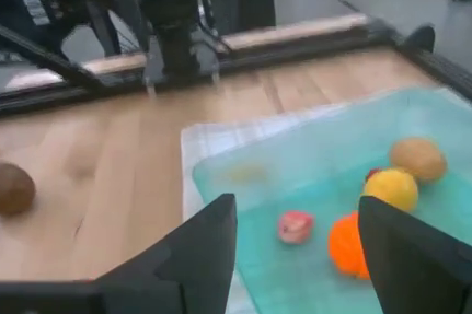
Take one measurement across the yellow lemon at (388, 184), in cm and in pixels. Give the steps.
Physical span ≈ 4.3 cm
Endpoints: (370, 177), (418, 196)
Span in pixels = √((418 − 370)² + (196 − 177)²) = 52 px
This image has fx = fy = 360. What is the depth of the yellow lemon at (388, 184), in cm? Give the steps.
Distance = focal length × physical span ÷ span in pixels = 360 × 4.3 ÷ 52 = 29.8 cm
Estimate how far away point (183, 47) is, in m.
0.562
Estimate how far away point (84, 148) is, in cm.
46.9
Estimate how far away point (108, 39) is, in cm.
175.8
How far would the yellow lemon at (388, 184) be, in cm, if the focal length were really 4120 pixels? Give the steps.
Distance = focal length × physical span ÷ span in pixels = 4120 × 4.3 ÷ 52 = 340.7 cm
